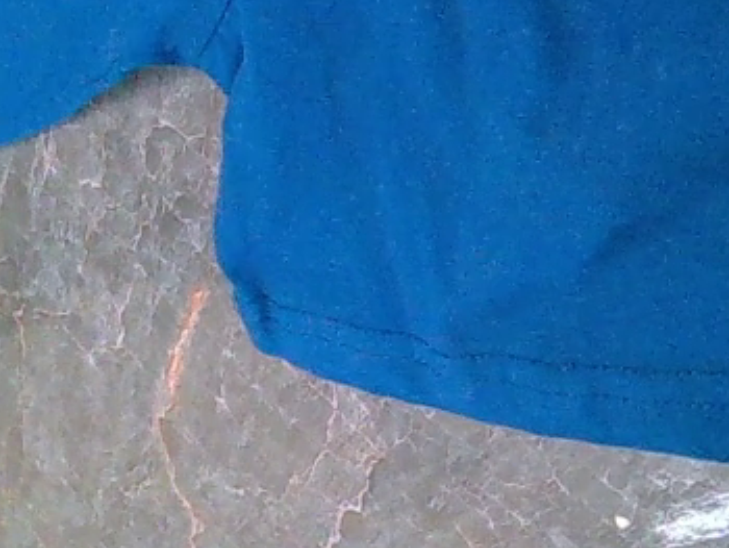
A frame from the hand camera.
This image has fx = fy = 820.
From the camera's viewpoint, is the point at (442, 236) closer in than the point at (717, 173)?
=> no
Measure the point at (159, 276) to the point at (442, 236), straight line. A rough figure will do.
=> 0.13 metres
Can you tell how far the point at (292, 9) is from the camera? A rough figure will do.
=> 0.21 metres
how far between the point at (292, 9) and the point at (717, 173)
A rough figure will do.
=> 0.11 metres
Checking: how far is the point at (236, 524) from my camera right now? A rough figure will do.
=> 0.30 metres
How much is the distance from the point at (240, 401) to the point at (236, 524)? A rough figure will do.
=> 0.06 metres
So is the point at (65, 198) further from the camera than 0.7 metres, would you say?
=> no
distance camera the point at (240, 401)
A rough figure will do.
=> 0.28 metres
